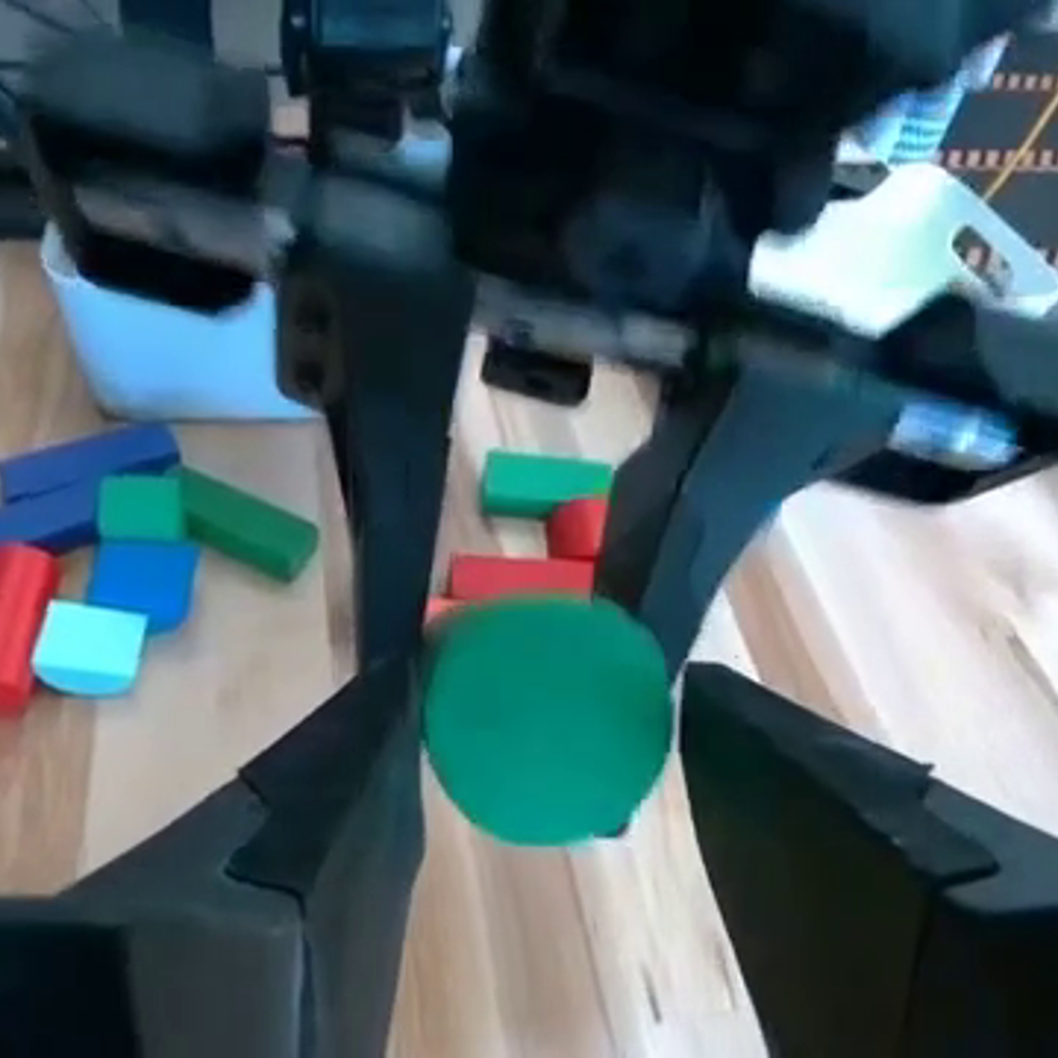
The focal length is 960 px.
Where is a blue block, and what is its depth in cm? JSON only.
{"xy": [142, 577], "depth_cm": 37.5}
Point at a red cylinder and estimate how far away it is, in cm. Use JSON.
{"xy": [19, 574], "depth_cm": 36.1}
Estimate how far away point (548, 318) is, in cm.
16.7
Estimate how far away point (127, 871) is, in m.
0.062
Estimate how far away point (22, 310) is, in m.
0.518
